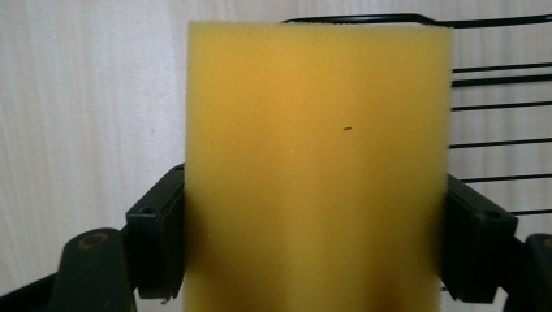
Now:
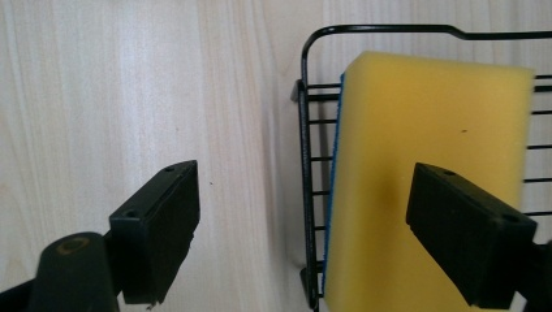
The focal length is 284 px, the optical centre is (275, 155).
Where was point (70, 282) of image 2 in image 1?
on the gripper
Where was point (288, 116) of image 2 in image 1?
hidden
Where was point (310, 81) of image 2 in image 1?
hidden
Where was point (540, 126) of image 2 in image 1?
[536, 118]
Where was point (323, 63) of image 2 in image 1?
hidden
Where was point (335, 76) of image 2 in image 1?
hidden
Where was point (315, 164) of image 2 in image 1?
hidden
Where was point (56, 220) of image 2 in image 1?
[37, 222]
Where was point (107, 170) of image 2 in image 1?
[85, 173]
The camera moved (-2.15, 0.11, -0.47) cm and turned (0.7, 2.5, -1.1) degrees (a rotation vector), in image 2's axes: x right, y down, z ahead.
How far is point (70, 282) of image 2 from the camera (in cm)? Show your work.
Match in image 1: it moves with the camera, so can't triangulate
Depth ~ 5.2 cm
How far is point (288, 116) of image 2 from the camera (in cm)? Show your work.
Match in image 1: hidden, so can't triangulate
Depth ~ 17.4 cm
